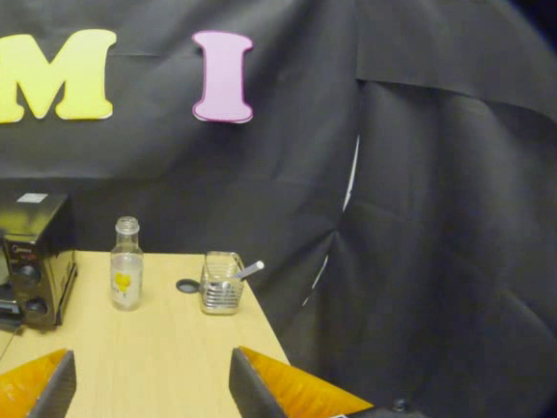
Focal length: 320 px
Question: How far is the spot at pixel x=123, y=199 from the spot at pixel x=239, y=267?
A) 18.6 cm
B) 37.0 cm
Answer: B

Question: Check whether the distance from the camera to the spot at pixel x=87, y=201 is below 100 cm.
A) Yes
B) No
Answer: A

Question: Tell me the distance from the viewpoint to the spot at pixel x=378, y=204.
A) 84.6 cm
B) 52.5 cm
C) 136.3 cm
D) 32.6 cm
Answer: A

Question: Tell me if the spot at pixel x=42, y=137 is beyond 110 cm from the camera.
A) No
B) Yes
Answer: A

